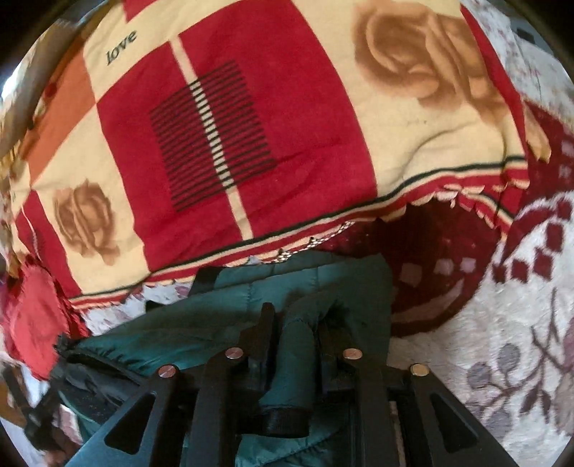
**Question:** How far away does the spot at pixel (225, 87) sit from the point where this was shot? Tell me briefly.
**Answer:** 16.6cm.

**Question:** Camera distance of the spot at pixel (295, 75)? Tell me briefly.
**Answer:** I'd estimate 15.7cm.

**Question:** Give me the range from the camera to the spot at pixel (235, 184). Tell me briefly.
**Answer:** Maybe 20.5cm.

**Question:** Which one is farther, camera-wise: the spot at pixel (194, 82) or the spot at pixel (120, 185)? Tell me briefly.
**Answer:** The spot at pixel (120, 185), by depth.

**Question:** Who's farther from the camera here, the spot at pixel (111, 185) or the spot at pixel (189, 373)? Tell me briefly.
**Answer:** That would be the spot at pixel (111, 185).

**Question:** If I drew a straight line from the spot at pixel (225, 87) to the spot at pixel (235, 184), how long would it be? Tell me briefly.
**Answer:** Approximately 10.4cm.

**Question:** Let me check the distance from the spot at pixel (295, 75) to the spot at pixel (120, 185). Tell me briefly.
**Answer:** About 24.1cm, straight-line.

